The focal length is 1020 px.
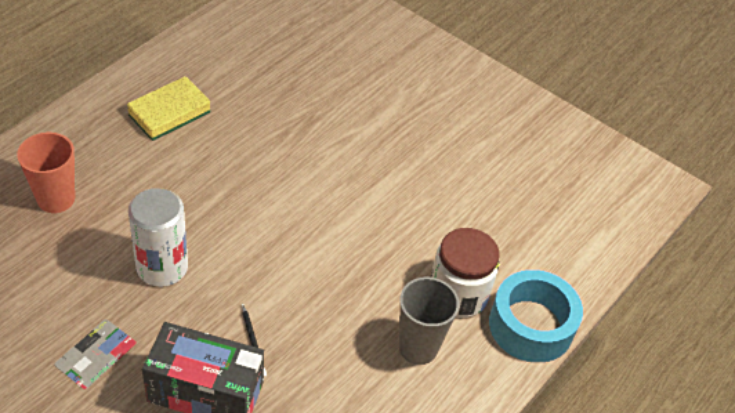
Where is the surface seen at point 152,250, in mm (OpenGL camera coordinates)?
(-259, -53, -1227)

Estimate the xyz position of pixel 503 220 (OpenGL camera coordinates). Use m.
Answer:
(0.186, -0.019, -1.412)

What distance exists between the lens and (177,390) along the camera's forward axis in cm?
114.0

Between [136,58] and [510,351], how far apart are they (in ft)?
2.379

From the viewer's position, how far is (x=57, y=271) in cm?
128.9

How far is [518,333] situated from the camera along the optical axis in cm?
123.5

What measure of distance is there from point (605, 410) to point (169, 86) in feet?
4.379

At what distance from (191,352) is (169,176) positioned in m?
0.345

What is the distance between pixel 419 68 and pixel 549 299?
463 mm

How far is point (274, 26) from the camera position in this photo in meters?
1.629

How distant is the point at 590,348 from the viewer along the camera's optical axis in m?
2.427

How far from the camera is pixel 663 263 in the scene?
8.578ft

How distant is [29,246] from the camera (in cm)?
131.0

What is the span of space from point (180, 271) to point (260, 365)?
194 mm

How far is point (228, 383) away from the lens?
1.124 m

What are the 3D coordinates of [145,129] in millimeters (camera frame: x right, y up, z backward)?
(-315, 110, -1445)

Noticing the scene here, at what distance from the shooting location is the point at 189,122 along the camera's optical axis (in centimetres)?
147.5
